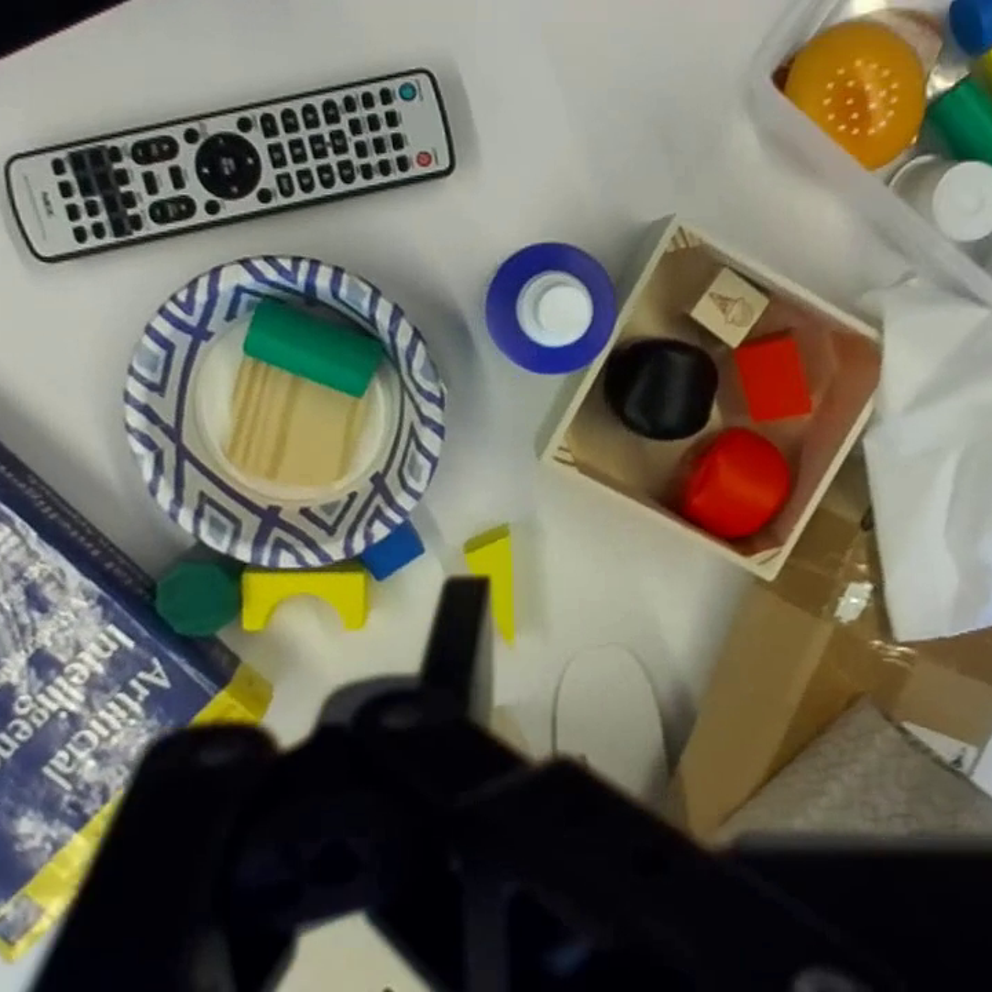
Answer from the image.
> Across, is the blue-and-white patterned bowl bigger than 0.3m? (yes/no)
No
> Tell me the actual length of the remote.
0.208m
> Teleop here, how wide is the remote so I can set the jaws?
0.050m
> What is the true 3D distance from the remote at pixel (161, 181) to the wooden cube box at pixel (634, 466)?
0.275m
